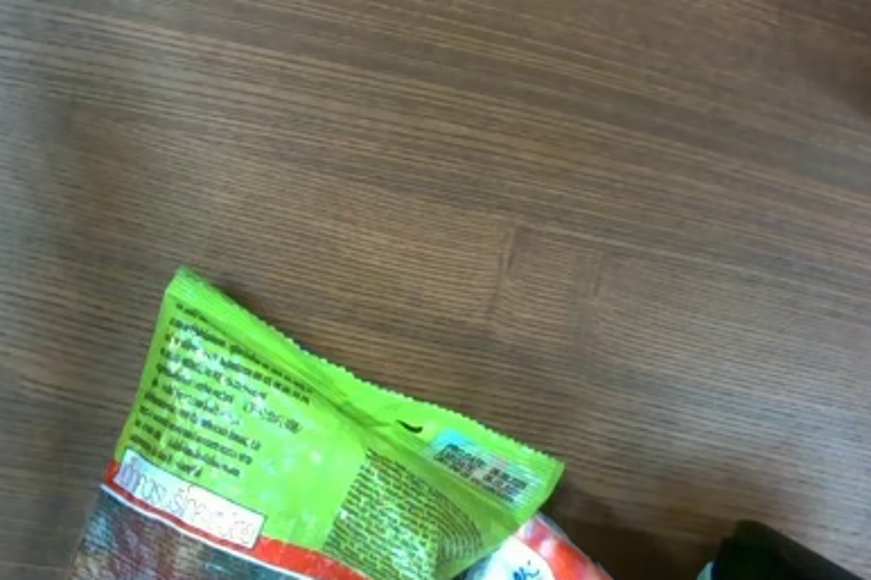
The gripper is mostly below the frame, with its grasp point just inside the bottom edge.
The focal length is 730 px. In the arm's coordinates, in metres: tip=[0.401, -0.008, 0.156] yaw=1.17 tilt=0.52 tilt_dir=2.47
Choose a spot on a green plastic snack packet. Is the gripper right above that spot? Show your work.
Green plastic snack packet: pixel (310, 495)
Going straight down, the gripper lands at: (286, 432)
Gap right in the picture ≈ 0.007 m
Gap up in the picture ≈ -0.020 m
Picture right, in the arm's axes = (cos(yaw), sin(yaw)) = (cos(1.17), sin(1.17)) = (0.390, 0.921)
Picture up, in the arm's axes = (-sin(yaw), cos(yaw)) = (-0.921, 0.390)
Move = gap right · picture right + gap up · picture up = 0.007 · (0.390, 0.921) + (-0.020) · (-0.921, 0.390) = (0.021, -0.001) m
Target = tip + move = (0.401, -0.008) + (0.021, -0.001) = (0.422, -0.009) m
Length of the move = √(0.021² + (-0.001)²) = 0.021 m
Lined up (within 0.02 m)? 0.021 ≥ 0.02, so no
